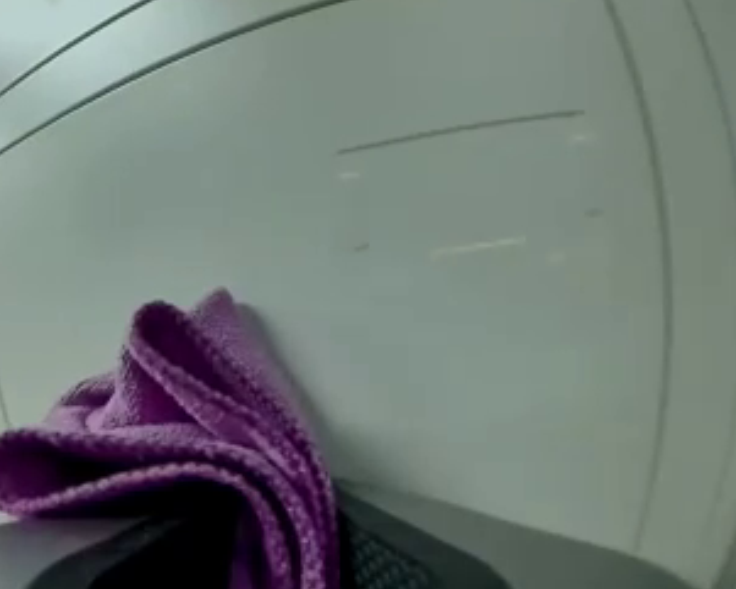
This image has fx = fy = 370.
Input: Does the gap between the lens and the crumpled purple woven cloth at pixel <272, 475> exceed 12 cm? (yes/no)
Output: No
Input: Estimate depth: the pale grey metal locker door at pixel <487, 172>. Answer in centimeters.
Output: 9.5 cm
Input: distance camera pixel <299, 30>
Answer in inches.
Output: 3.7 in
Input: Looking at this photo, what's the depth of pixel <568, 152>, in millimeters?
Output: 92 mm
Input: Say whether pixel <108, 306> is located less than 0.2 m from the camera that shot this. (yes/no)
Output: Yes
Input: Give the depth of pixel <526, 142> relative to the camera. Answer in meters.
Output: 0.093 m
